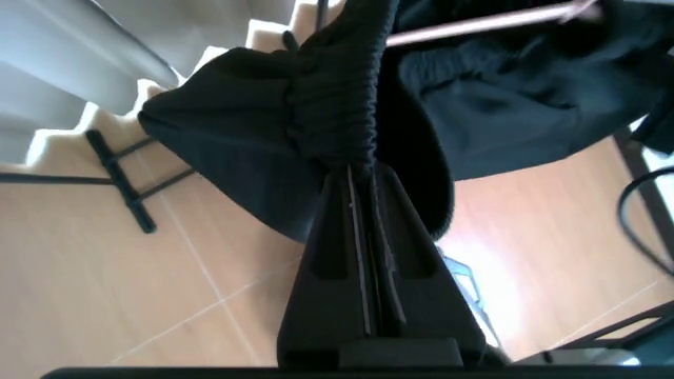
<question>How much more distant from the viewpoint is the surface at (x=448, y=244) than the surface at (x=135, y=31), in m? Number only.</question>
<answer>0.46</answer>
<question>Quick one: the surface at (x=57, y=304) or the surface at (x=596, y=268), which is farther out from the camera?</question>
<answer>surface at (x=596, y=268)</answer>
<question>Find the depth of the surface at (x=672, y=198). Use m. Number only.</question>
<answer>1.31</answer>
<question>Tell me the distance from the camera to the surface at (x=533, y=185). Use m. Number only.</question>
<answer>1.35</answer>
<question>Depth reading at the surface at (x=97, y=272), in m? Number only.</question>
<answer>1.19</answer>
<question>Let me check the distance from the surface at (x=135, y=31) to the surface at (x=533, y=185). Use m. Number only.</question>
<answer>1.43</answer>
